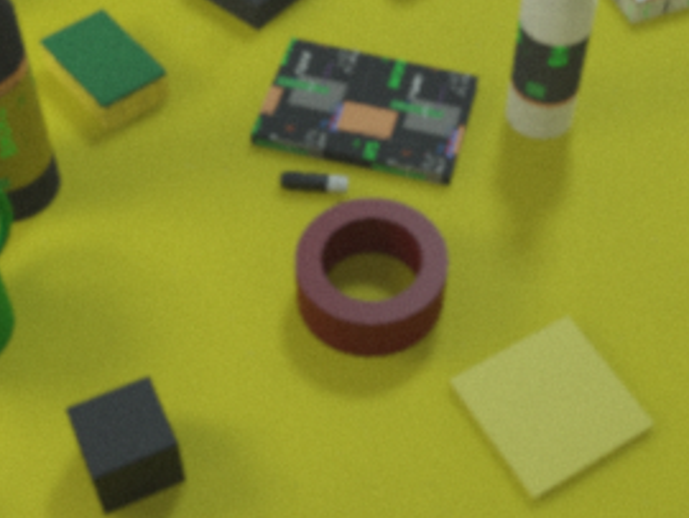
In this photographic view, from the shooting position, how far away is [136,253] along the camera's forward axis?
102.9 cm

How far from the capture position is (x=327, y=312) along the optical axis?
94.0 centimetres

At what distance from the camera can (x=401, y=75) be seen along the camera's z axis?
3.673 feet

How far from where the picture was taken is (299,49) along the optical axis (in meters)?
1.136

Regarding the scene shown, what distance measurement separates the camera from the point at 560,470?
0.910m

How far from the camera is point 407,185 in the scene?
1.068 m

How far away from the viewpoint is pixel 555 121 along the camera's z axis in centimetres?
108.0

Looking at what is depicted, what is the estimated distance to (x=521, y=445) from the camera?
0.922m

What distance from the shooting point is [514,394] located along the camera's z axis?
945 millimetres
